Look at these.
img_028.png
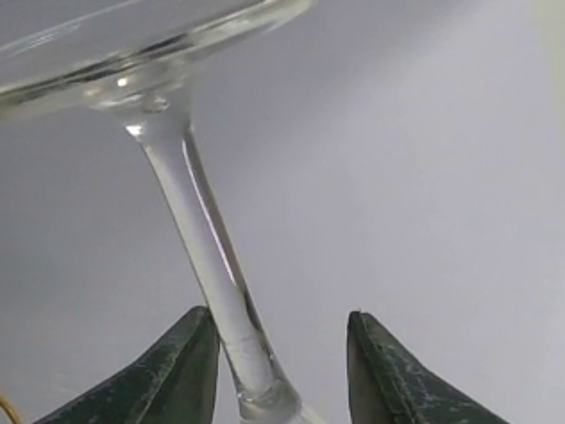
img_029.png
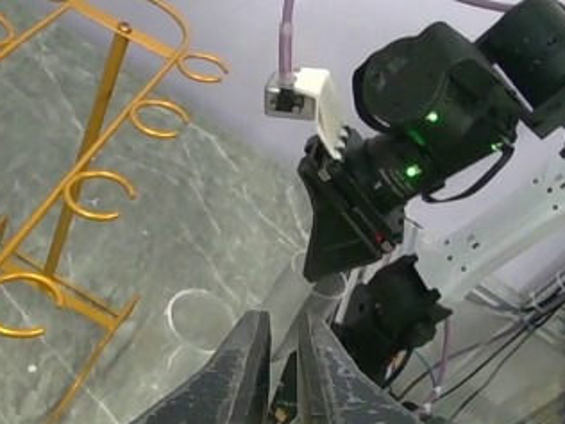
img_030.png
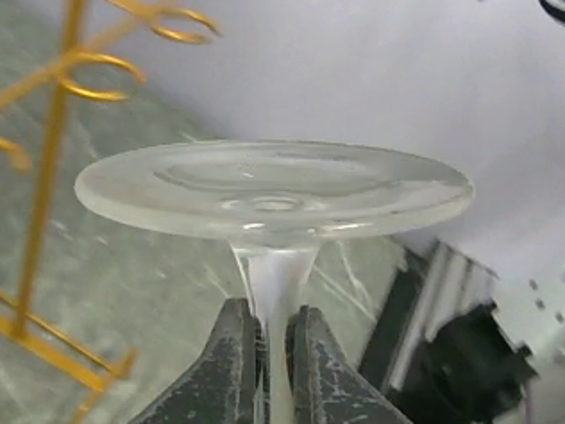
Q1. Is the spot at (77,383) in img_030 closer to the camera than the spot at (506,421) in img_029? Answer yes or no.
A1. yes

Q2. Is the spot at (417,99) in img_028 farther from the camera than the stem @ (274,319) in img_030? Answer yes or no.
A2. yes

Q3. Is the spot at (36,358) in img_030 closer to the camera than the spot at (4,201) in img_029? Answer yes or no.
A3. yes

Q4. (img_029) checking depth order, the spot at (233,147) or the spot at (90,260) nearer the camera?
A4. the spot at (90,260)

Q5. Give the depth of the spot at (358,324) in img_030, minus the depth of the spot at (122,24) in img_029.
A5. 28.1 centimetres

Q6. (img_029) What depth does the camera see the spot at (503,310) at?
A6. 106.3 centimetres

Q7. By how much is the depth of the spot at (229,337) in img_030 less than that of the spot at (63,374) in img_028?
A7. 71.6 centimetres

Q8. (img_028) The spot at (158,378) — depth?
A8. 11.5 centimetres

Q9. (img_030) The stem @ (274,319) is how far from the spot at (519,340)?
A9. 49.1 centimetres

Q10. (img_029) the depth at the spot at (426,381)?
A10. 94.5 centimetres

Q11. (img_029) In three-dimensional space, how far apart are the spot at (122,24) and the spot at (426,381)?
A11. 66.9 centimetres

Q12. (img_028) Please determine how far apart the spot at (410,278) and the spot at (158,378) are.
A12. 75.1 centimetres

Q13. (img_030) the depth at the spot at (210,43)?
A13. 88.4 centimetres

